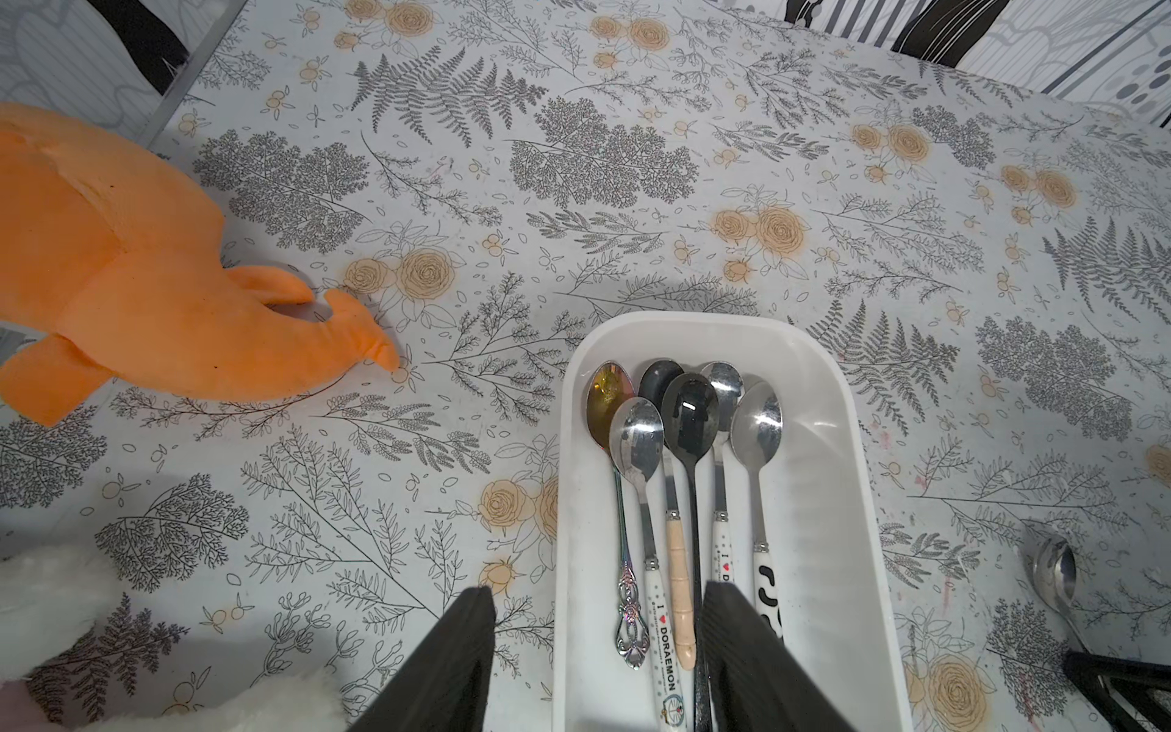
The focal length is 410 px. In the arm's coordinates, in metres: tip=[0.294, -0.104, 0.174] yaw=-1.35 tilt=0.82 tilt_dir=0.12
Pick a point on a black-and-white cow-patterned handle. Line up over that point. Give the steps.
Black-and-white cow-patterned handle: pixel (762, 562)
Where the gripper would land: (568, 563)
Gap right in the picture ≈ 0.125 m
Gap up in the picture ≈ -0.005 m
Picture right, in the arm's axes = (cos(yaw), sin(yaw)) = (cos(-1.35), sin(-1.35)) = (0.219, -0.976)
Picture up, in the arm's axes = (-sin(yaw), cos(yaw)) = (0.976, 0.219)
Move = gap right × picture right + gap up × picture up = 0.125 × (0.219, -0.976) + (-0.005) × (0.976, 0.219) = (0.022, -0.123) m
Target = tip + move = (0.294, -0.104) + (0.022, -0.123) = (0.316, -0.227) m
Distance to move = √(0.022² + (-0.123)²) = 0.125 m
Lined up already (within 0.02 m)? 0.125 ≥ 0.02, so no
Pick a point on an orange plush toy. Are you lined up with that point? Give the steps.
Orange plush toy: pixel (116, 278)
Where the gripper would land: (568, 563)
Gap right in the picture ≈ -0.227 m
Gap up in the picture ≈ 0.124 m
Picture right, in the arm's axes = (cos(yaw), sin(yaw)) = (cos(-1.35), sin(-1.35)) = (0.219, -0.976)
Picture up, in the arm's axes = (-sin(yaw), cos(yaw)) = (0.976, 0.219)
Move = gap right × picture right + gap up × picture up = -0.227 × (0.219, -0.976) + 0.124 × (0.976, 0.219) = (0.071, 0.249) m
Target = tip + move = (0.294, -0.104) + (0.071, 0.249) = (0.365, 0.145) m
Distance to move = √(0.071² + 0.249²) = 0.259 m
Lined up (within 0.02 m)? 0.259 ≥ 0.02, so no
